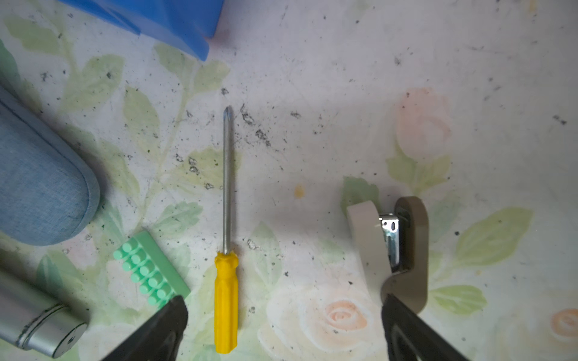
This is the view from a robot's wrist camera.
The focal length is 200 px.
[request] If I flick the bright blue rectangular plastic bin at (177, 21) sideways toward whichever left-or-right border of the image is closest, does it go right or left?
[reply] Left
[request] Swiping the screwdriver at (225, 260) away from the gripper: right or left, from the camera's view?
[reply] Left
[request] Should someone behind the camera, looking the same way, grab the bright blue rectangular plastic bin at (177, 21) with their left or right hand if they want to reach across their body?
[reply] Right
